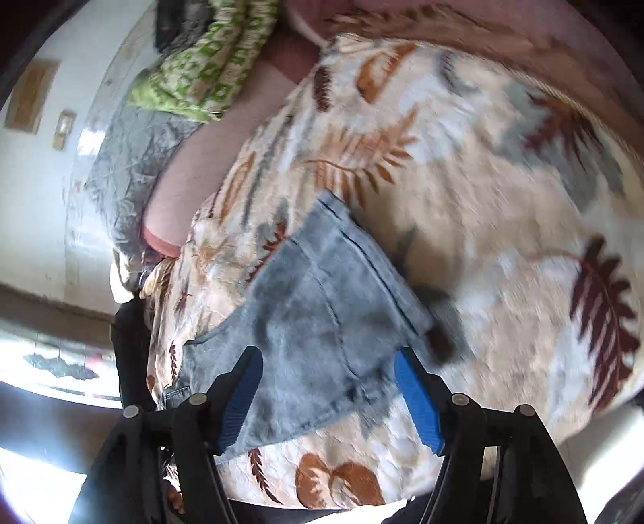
The surface at (422, 290) — depth? (in centimeters) Format: JSON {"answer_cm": 16.9}
depth of the surface at (511, 361)
(in centimeters) Format: JSON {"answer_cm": 11.7}
Depth-wise, which is further back, the surface at (172, 113) or the surface at (168, 157)? Format: JSON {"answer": "surface at (168, 157)"}
What is the distance between the camera and the surface at (453, 465)? (in centimeters) Format: JSON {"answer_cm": 4.5}
what is distance of the surface at (153, 381) to the camera
(in centimeters) Format: JSON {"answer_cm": 62.3}
Is the surface at (515, 323) less than 18cm from the camera? Format: JSON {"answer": true}
Please determine how far apart the surface at (515, 323) and the surface at (172, 113) are. (in centimeters) Format: JSON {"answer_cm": 71.7}
